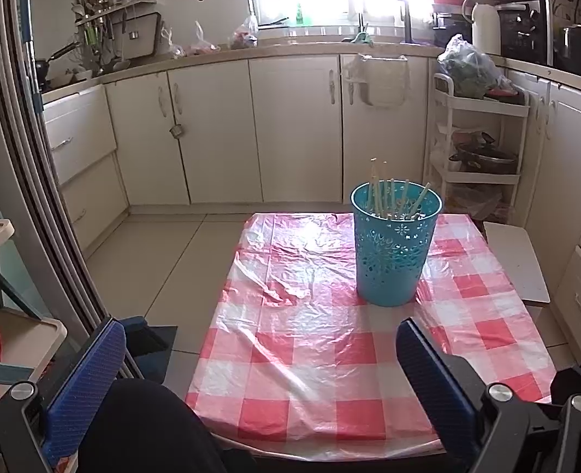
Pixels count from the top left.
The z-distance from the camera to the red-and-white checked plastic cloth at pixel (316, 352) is 430 millimeters.
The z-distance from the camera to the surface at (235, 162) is 1477 millimeters.
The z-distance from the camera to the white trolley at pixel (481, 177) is 1121 millimeters.
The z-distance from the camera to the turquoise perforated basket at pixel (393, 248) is 430 millimeters.
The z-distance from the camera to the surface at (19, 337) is 338 millimeters.
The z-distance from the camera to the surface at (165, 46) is 1468 millimeters.
